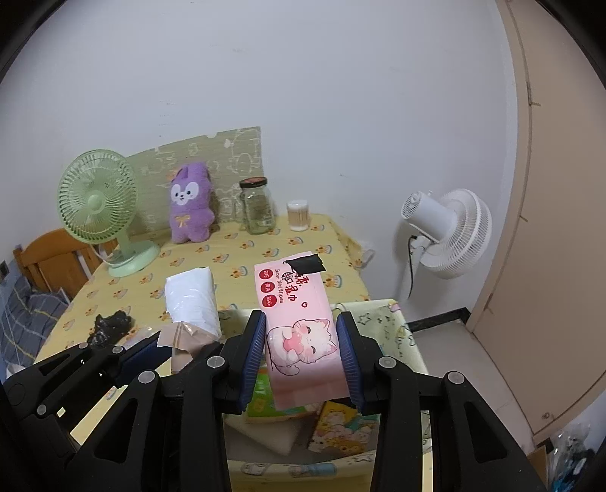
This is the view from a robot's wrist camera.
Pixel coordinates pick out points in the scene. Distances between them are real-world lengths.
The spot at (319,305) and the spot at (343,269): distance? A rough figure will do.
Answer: Approximately 329 mm
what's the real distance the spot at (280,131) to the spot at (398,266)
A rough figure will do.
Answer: Approximately 647 mm
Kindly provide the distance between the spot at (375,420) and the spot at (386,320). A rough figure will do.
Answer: Approximately 103 mm
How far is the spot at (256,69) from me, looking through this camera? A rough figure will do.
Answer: Approximately 467 mm
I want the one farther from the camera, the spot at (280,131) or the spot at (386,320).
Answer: The spot at (280,131)
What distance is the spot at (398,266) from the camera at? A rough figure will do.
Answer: Approximately 858 mm
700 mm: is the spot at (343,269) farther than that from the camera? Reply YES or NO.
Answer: NO
